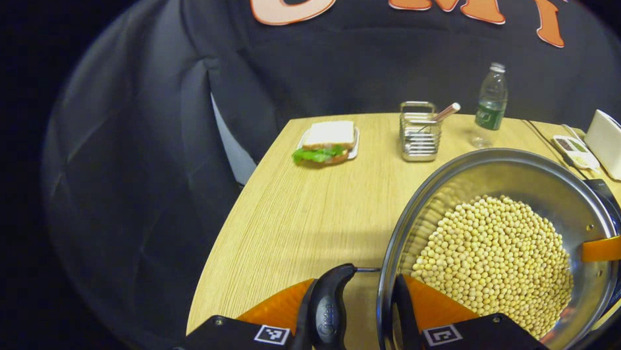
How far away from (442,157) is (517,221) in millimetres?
174

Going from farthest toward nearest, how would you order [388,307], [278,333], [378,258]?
[378,258]
[388,307]
[278,333]

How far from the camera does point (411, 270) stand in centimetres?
14.4

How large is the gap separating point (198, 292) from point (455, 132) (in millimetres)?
520

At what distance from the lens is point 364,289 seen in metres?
0.175

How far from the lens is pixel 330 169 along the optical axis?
324 mm

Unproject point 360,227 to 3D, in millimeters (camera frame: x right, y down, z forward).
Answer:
(56, 70, 231)

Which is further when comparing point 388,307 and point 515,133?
point 515,133

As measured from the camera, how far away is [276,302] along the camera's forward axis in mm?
101

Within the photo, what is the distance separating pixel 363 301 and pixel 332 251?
0.236ft

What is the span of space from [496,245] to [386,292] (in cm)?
14.2

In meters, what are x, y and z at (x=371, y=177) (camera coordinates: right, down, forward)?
(0.086, 0.004, 0.290)

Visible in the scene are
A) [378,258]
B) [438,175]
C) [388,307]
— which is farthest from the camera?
[378,258]

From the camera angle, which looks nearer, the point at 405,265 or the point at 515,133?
the point at 405,265

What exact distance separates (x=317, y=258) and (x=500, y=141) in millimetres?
404

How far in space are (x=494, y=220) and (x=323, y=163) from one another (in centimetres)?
26.5

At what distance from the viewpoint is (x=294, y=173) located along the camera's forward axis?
33.7cm

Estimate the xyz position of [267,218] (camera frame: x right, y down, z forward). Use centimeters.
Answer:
(-6.1, 6.6, 27.9)

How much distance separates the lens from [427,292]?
9.1cm

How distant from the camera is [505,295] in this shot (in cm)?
9.6

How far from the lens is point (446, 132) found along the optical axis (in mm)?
335

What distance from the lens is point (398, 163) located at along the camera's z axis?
30.0cm

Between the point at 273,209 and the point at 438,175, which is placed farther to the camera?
the point at 273,209
